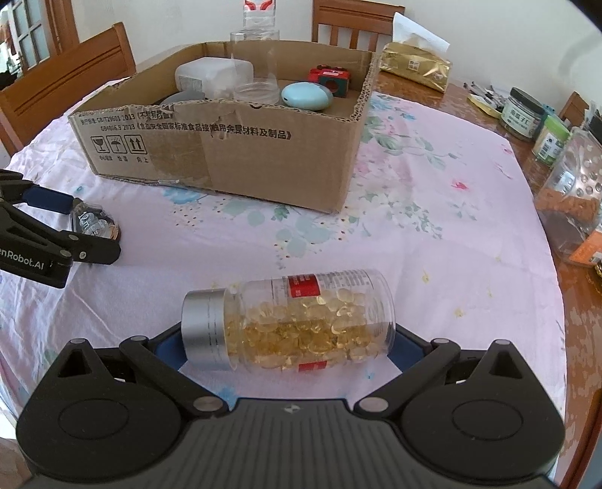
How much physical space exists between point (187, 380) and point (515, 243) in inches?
10.52

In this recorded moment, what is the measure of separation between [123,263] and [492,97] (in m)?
0.682

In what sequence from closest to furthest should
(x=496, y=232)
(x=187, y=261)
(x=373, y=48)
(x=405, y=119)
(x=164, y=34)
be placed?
(x=187, y=261) < (x=496, y=232) < (x=405, y=119) < (x=373, y=48) < (x=164, y=34)

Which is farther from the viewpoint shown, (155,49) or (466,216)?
(155,49)

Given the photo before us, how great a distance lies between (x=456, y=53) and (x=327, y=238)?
1.317 m

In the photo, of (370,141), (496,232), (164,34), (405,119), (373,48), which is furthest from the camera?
(164,34)

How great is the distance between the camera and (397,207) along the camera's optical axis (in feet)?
0.689

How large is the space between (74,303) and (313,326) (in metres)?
0.169

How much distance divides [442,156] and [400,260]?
16.5cm

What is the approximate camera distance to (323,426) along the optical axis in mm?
49

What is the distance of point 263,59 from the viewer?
0.293 meters

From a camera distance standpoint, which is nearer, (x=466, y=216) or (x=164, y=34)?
(x=466, y=216)

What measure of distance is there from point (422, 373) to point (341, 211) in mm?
153

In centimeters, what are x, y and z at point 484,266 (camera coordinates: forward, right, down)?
(18.0, 15.0, 0.6)

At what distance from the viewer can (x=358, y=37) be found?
90.4cm

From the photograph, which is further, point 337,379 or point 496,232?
point 496,232

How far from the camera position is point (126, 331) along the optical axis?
147mm

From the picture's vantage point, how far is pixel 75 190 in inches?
8.73

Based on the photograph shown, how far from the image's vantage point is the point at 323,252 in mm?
184

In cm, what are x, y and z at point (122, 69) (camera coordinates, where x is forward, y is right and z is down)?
(49.8, -43.3, -48.5)

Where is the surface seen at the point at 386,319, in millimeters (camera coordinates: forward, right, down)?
(115, 41, 27)

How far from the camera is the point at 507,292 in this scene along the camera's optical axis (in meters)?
0.167

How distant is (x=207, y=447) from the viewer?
0.137 ft
